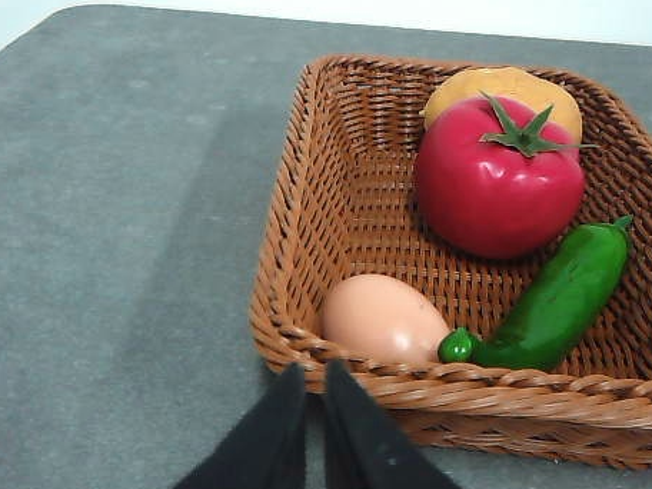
[INFO] the cucumber at pixel (562, 296) observed depth: 276 mm
[INFO] distance the cucumber at pixel (562, 296) to the point at (409, 169): 162 mm
[INFO] range to the basket at pixel (319, 188): 321 mm
[INFO] the point at (462, 339) camera range: 208 mm
[INFO] range to the point at (622, 446): 233 mm
